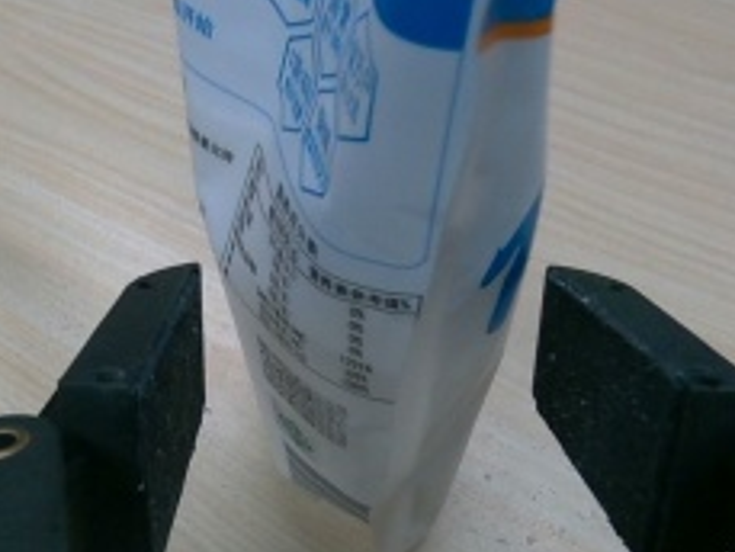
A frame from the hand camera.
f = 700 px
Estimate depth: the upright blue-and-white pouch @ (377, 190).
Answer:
7.3 cm
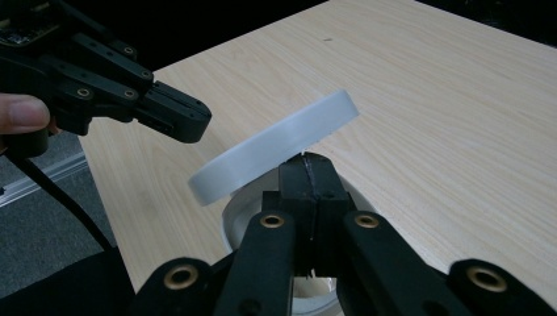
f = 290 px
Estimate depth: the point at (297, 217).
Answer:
8.1 cm
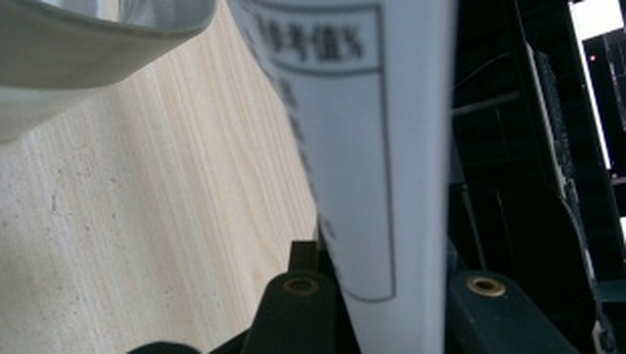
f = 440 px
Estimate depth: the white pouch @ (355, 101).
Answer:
4.4 cm
